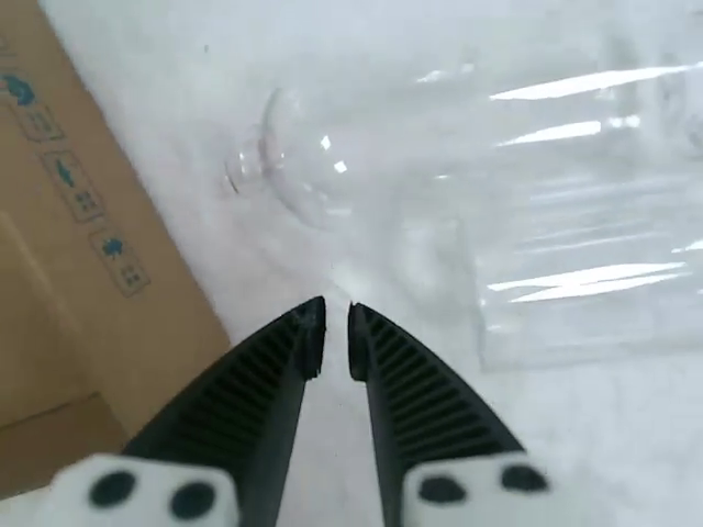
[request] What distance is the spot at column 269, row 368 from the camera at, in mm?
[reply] 108 mm
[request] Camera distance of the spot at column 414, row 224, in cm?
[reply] 15.1 cm
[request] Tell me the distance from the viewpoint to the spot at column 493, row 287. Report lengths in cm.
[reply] 15.4 cm
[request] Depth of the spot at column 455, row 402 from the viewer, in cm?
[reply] 9.9 cm
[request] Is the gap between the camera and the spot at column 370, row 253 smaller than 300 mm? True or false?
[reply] True
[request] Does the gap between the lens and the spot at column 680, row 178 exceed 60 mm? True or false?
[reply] True
